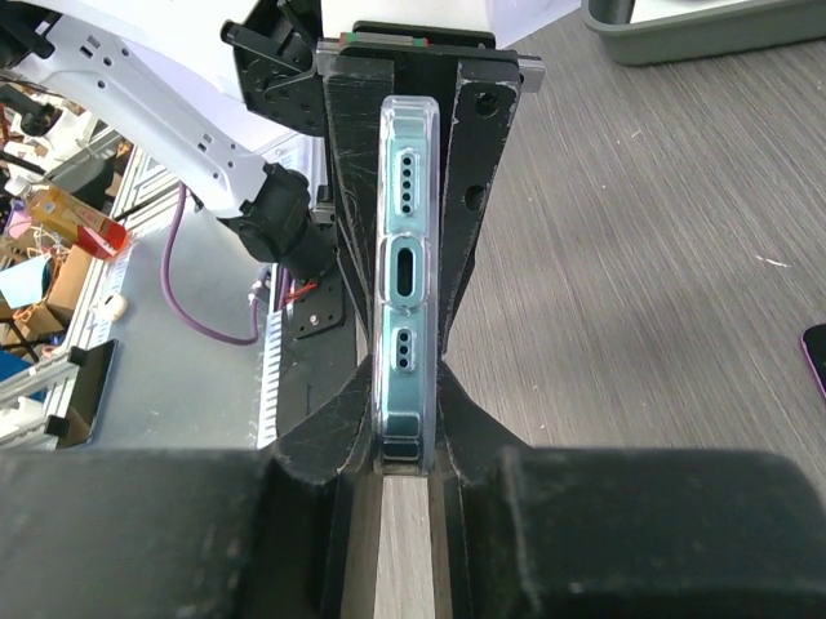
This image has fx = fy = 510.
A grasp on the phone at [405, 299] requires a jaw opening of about 0.013 m.
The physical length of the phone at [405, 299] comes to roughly 0.078 m.
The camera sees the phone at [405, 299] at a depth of 0.102 m.
